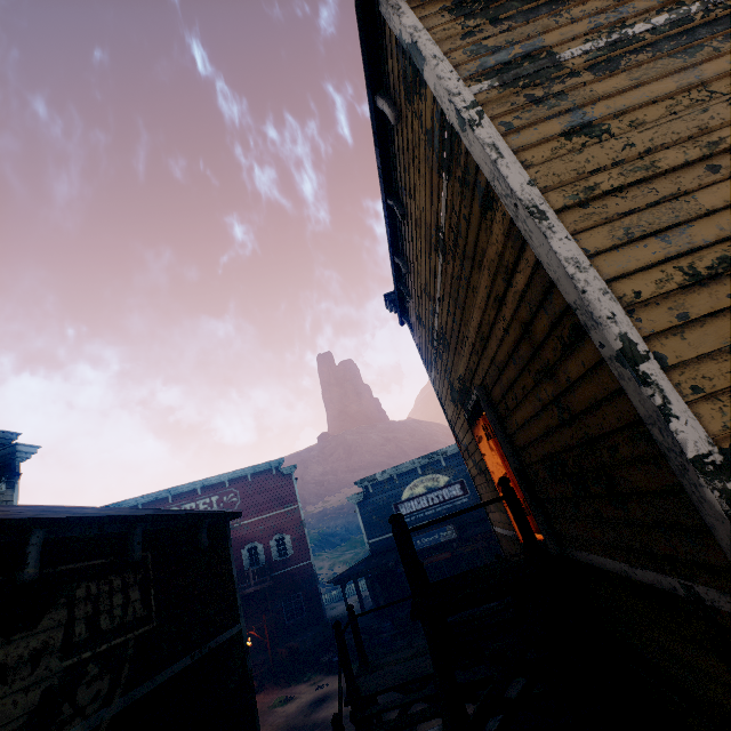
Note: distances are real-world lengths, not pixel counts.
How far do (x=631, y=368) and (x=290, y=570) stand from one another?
29.3m

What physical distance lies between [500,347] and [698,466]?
2.37 m

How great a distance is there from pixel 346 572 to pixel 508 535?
1816 centimetres

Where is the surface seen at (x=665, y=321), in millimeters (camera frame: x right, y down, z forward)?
(1818, -267, 2217)

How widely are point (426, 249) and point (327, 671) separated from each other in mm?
21952

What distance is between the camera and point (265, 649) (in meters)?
23.1

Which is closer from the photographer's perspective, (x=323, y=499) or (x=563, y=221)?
(x=563, y=221)

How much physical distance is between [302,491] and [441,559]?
63.1m

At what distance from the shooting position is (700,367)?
2.10 metres

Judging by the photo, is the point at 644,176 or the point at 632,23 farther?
the point at 632,23

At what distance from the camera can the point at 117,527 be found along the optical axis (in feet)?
17.1

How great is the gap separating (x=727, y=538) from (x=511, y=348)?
226 centimetres

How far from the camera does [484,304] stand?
4.12 m

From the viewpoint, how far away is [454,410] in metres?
8.66

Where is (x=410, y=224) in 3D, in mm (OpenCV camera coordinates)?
(776, -2427, 6289)

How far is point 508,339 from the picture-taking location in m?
3.83

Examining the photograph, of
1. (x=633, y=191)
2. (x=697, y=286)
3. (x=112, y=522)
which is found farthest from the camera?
(x=112, y=522)

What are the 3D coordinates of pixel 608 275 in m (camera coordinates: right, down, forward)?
(1.58, -0.58, 2.38)

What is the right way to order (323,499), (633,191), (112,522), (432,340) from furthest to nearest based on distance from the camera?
(323,499) → (432,340) → (112,522) → (633,191)

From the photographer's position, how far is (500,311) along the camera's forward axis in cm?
379

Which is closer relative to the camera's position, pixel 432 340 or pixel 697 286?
pixel 697 286

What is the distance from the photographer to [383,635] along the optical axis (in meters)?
18.7

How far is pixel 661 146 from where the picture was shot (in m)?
2.68
